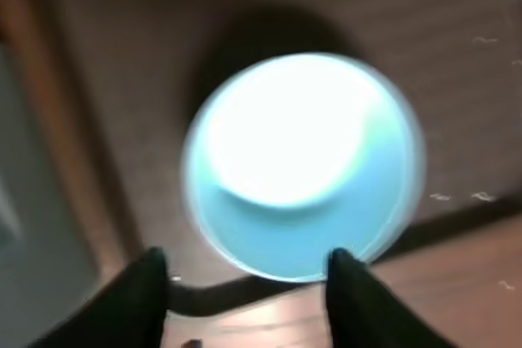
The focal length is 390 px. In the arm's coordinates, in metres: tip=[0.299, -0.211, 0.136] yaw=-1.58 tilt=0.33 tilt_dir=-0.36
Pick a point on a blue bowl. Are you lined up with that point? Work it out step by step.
Blue bowl: pixel (274, 229)
Going straight down, the gripper lands at: (212, 155)
Offset right in the image: about 0.038 m
Offset up in the image: about -0.048 m
Image right, in the arm's axes = (cos(yaw), sin(yaw)) = (cos(-1.58), sin(-1.58)) = (-0.009, -1.000)
Image up, in the arm's axes = (-sin(yaw), cos(yaw)) = (1.000, -0.009)
Move = offset right * image right + offset up * image up = 0.038 * (-0.009, -1.000) + (-0.048) * (1.000, -0.009) = (-0.048, -0.038) m
New position = tip + move = (0.299, -0.211) + (-0.048, -0.038) = (0.251, -0.249) m
Length of the move = sqrt((-0.048)^2 + (-0.038)^2) = 0.061 m
Lined up (within 0.02 m)? 0.061 >= 0.02, so no
